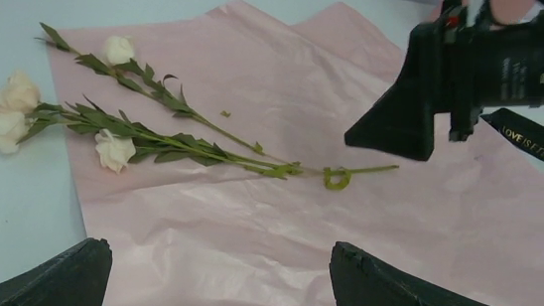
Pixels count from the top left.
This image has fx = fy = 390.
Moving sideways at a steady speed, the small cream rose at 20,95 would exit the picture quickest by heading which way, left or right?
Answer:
Left
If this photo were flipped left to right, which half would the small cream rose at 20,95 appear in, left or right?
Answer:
Right
